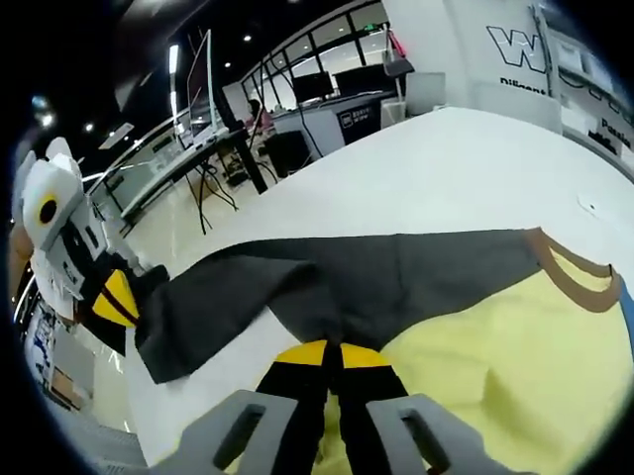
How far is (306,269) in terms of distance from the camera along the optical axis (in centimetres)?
16.4

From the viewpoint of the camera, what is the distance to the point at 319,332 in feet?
0.41

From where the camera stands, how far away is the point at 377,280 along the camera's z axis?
148mm

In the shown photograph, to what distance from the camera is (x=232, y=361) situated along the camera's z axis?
0.13m

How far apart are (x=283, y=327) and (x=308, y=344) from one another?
49 mm

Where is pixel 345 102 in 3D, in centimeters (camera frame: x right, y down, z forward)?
(15.6, -130.8, 154.7)

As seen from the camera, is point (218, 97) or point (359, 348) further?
point (218, 97)

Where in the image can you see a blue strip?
(626, 298)

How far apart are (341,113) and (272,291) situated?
6.206 feet

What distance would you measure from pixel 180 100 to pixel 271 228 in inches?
268.36

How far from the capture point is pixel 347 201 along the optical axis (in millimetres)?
246

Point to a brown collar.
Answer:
[565, 272]

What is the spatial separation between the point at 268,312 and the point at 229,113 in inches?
20.85

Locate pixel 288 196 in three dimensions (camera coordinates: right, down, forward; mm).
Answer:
(-58, -77, 303)

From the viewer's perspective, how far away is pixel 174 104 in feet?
12.01

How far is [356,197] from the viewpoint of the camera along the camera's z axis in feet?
0.81

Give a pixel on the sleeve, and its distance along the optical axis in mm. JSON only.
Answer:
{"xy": [327, 281], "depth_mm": 156}

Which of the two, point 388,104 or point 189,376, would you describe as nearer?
point 189,376

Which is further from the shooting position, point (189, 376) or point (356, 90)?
point (356, 90)

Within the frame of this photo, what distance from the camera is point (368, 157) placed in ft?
1.09
